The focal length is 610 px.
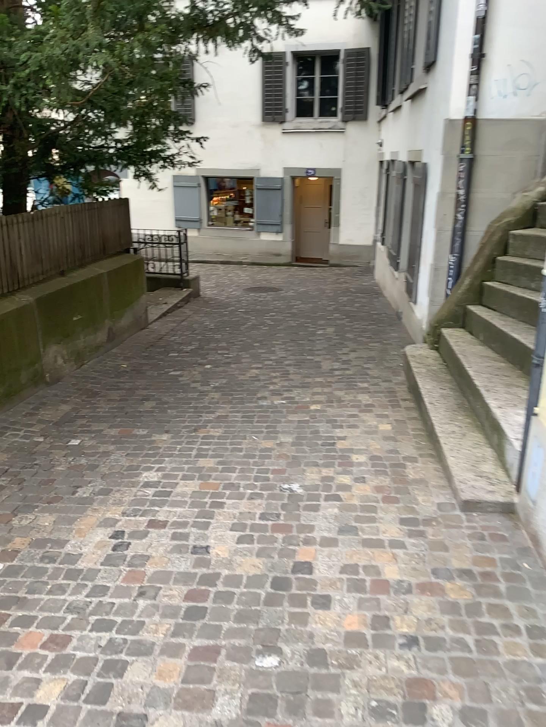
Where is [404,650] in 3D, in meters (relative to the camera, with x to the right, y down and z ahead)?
(0.45, 1.02, 2.09)

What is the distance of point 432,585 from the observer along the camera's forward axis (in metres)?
2.43

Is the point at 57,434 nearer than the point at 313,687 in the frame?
No

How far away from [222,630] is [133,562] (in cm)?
62

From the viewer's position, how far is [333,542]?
9.08 feet

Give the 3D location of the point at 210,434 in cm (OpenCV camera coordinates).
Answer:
(-42, 54, 410)

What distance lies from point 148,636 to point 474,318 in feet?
11.6

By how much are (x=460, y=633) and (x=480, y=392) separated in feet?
6.35

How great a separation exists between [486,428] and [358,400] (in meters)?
1.23

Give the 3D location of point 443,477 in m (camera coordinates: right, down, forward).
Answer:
(0.95, 0.68, 3.36)

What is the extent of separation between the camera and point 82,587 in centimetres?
250

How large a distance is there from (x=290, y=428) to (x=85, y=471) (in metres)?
1.37

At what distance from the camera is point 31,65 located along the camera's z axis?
2.96 metres

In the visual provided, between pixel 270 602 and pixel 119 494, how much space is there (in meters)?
1.25

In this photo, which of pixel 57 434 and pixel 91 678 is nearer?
pixel 91 678

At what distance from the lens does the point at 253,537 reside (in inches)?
112

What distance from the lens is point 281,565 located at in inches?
103

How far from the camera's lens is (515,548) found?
2.68 m

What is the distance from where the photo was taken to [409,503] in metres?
3.09

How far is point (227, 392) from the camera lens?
4.99 meters
